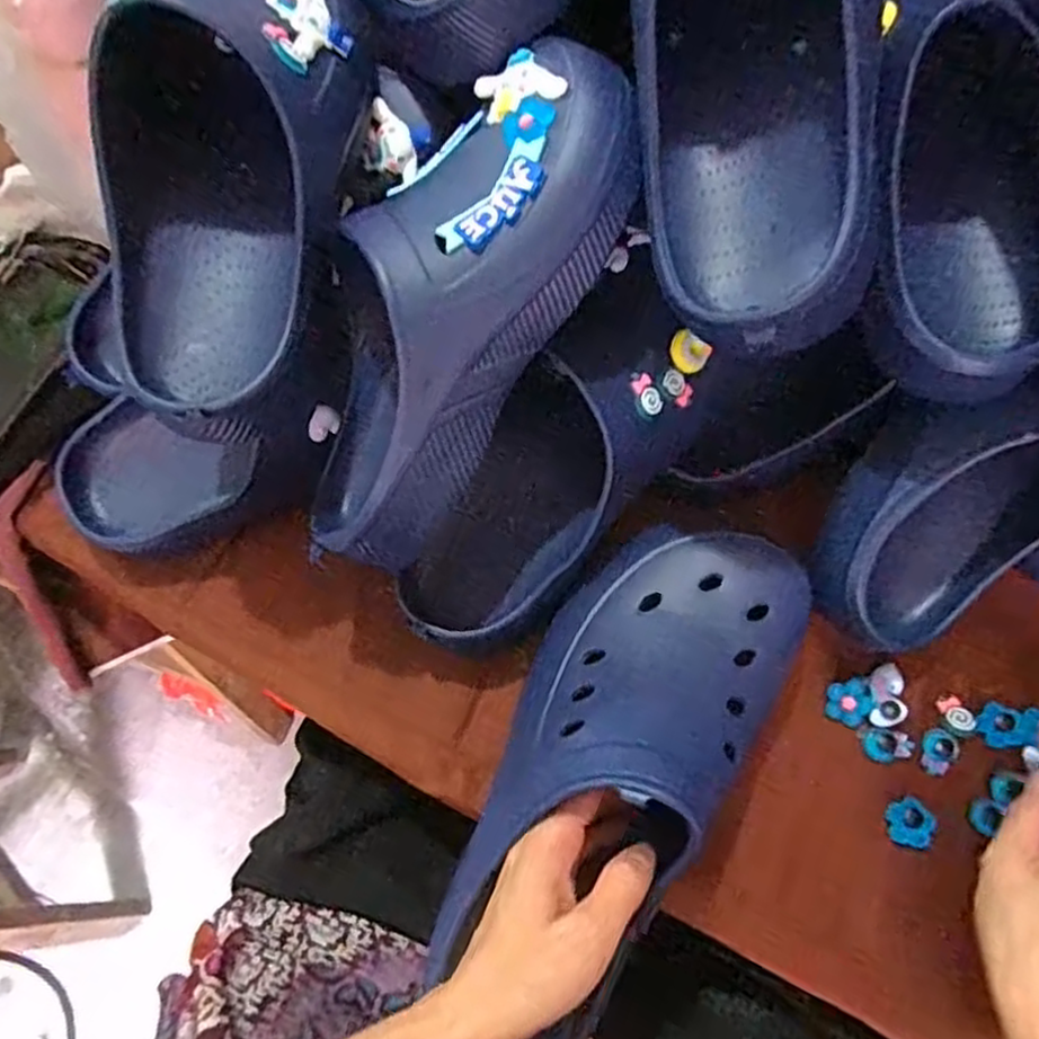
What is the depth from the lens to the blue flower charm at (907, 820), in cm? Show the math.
Edges: (910, 796), (910, 849)
Real span parallel to the image plane ~ 2.9 cm
Span in the image = 849 - 796 = 53 px
Focal length ~ 800 px
Distance from the camera = focal length * real span / span in the image = 800 * 2.9 / 53 = 43.8 cm
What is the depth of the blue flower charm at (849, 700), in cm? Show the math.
Edges: (854, 677), (854, 729)
Real span parallel to the image plane ~ 3.0 cm
Span in the image = 729 - 677 = 52 px
Distance from the camera = focal length * real span / span in the image = 800 * 3.0 / 52 = 46.2 cm
